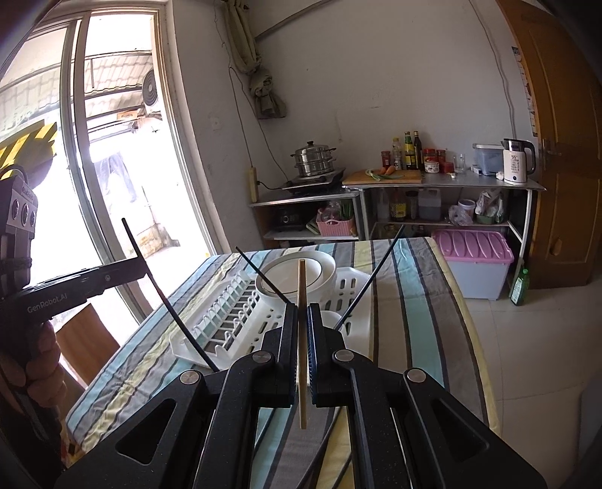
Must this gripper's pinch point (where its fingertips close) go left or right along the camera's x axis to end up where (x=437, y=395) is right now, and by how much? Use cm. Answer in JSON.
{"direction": "right", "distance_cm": 4.1}

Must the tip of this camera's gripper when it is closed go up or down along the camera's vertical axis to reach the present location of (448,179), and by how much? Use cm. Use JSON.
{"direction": "up", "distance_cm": 42.8}

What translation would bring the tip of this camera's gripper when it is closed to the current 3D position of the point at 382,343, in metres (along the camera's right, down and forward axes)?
(0.130, 0.108, 0.201)

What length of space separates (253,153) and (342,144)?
0.64 m

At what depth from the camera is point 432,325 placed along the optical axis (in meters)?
0.33

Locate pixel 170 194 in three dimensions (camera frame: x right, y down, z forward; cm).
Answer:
(-169.5, -76.4, 263.9)

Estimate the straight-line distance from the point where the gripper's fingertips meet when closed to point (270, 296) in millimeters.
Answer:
261

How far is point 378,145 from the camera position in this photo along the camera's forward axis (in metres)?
1.41

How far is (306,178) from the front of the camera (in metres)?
1.38

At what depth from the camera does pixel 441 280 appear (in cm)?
41.4

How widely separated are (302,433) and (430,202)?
147.6 cm

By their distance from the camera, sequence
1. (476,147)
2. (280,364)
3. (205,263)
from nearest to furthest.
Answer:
1. (280,364)
2. (205,263)
3. (476,147)

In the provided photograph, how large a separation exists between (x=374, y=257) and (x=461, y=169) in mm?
1135

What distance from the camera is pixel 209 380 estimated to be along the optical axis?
69mm

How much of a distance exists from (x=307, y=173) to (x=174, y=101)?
0.97m

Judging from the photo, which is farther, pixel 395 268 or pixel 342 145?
pixel 342 145

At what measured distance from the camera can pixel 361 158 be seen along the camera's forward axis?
4.963 ft

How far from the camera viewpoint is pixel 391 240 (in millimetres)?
610

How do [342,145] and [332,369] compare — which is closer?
[332,369]

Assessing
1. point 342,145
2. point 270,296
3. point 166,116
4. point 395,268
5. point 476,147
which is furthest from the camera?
point 342,145

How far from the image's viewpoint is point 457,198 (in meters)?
1.30

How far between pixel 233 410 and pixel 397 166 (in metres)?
1.61

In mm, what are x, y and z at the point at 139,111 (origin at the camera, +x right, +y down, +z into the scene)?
(-2105, -1855, 2060)

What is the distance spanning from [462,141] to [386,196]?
0.69 m

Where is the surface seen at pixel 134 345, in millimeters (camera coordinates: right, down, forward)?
(-408, 229, 431)

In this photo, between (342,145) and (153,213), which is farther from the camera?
(153,213)

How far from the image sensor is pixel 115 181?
194.3 centimetres
